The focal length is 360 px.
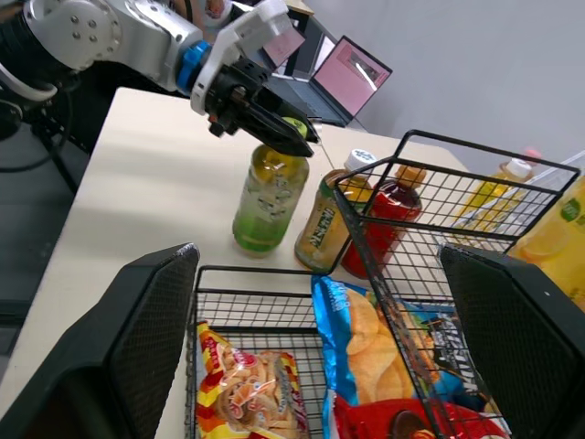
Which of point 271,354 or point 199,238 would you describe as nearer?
point 271,354

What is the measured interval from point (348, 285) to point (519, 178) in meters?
0.348

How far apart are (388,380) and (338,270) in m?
0.193

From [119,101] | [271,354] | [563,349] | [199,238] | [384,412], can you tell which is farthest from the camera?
[119,101]

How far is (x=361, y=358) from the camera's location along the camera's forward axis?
10.50 inches

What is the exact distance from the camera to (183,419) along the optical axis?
0.890ft

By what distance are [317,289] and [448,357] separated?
11.8 cm

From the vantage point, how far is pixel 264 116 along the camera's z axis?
313 mm

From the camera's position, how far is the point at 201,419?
22.2 cm

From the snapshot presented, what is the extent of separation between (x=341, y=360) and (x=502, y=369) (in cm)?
21.3

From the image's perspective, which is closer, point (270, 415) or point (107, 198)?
point (270, 415)

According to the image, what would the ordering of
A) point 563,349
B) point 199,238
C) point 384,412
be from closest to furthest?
1. point 563,349
2. point 384,412
3. point 199,238

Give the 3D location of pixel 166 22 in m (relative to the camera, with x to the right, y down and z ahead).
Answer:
(-0.108, -0.167, 0.294)

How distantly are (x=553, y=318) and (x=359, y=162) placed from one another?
0.981 ft

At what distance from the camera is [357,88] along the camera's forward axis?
1.181 metres

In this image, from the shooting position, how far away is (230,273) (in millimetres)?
391

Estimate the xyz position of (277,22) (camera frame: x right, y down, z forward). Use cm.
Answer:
(-1.5, -15.7, 27.7)

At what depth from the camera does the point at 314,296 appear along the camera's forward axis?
314mm

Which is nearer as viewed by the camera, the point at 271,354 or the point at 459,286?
the point at 459,286

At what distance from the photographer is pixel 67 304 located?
1.028 ft

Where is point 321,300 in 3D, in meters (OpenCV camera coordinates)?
(0.022, 0.068, 0.309)

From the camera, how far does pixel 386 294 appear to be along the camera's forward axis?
0.602 ft

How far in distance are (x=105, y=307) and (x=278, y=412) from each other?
8.32 inches
